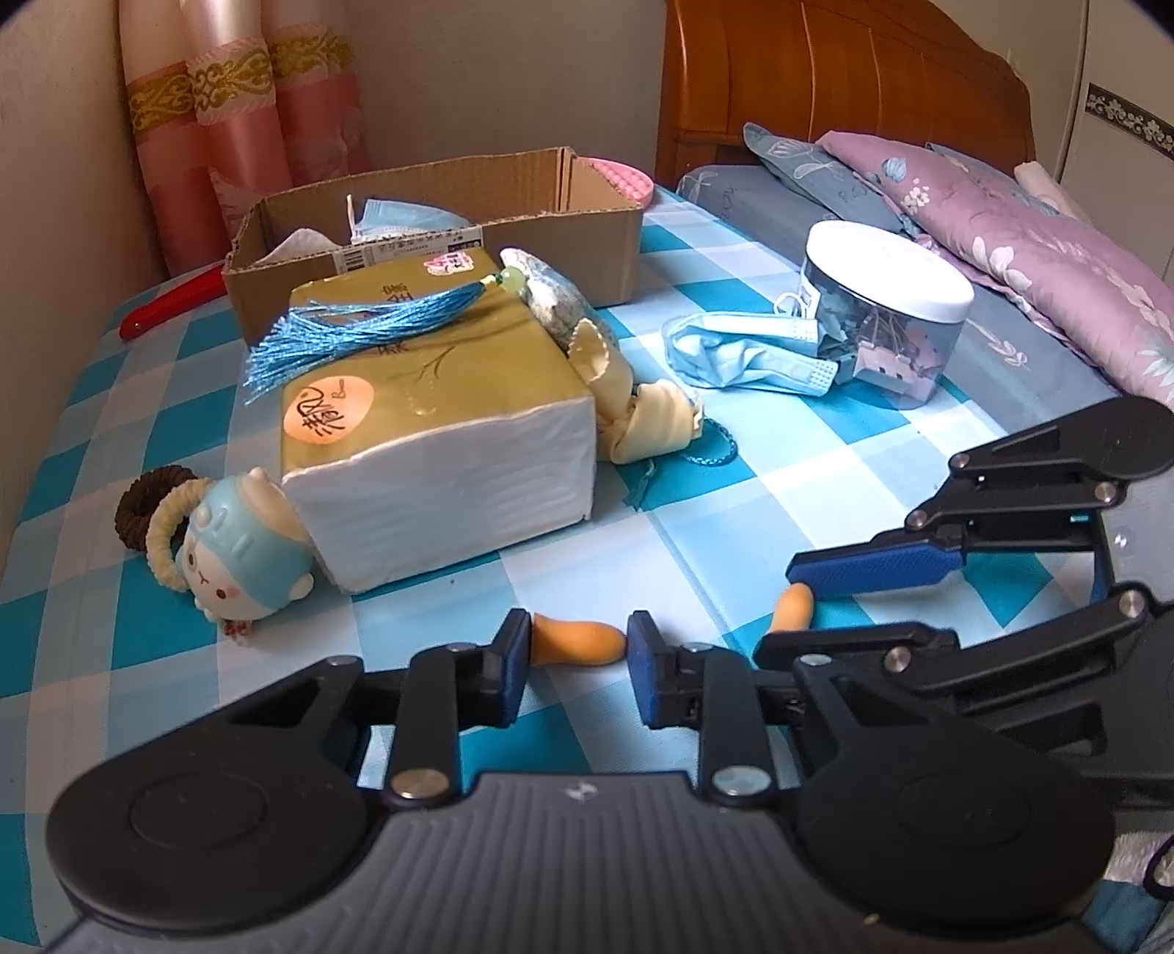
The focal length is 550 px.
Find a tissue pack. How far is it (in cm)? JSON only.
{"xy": [434, 412], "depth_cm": 14.9}
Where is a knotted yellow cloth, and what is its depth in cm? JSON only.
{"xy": [646, 419], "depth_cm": 20.5}
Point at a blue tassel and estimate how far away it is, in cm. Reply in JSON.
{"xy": [353, 331], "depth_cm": 16.9}
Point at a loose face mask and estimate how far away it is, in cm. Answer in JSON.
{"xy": [734, 353], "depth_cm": 24.6}
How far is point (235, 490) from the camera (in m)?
0.146
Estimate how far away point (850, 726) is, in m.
0.069
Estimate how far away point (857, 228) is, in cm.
26.3
